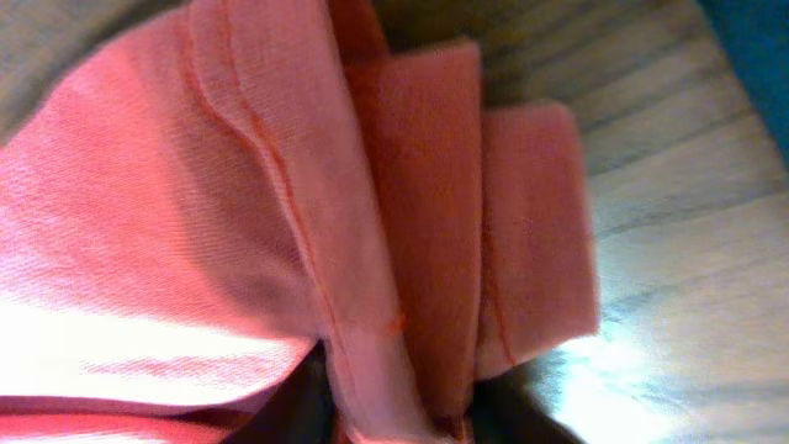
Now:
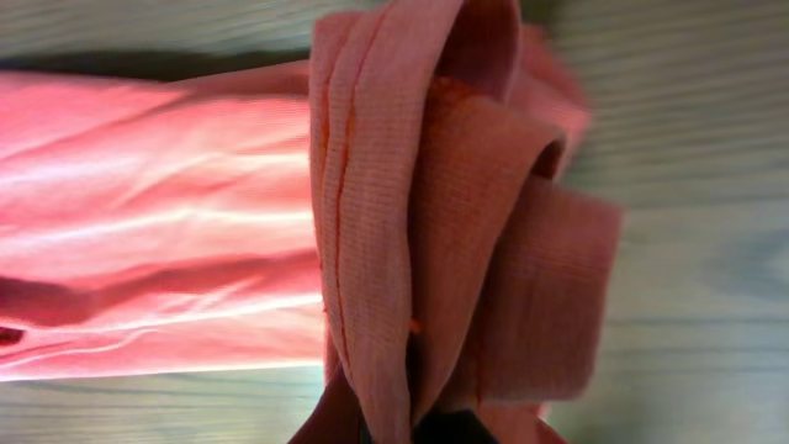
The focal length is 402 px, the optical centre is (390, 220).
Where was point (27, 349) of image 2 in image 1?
out of view
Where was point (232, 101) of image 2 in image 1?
out of view
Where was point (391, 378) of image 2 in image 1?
on the gripper
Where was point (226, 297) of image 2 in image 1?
out of view
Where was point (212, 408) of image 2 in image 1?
out of view
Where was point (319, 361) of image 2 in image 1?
out of view
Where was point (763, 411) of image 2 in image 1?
out of view
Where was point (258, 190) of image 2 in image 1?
out of view
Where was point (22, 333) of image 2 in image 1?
out of view
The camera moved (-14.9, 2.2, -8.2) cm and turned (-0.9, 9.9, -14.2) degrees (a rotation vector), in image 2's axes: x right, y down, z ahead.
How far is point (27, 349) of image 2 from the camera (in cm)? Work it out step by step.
Same point in image 1: out of view, so can't triangulate
Estimated depth: about 22.1 cm
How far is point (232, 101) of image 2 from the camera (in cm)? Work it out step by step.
Same point in image 1: out of view, so can't triangulate
Estimated depth: about 14.9 cm
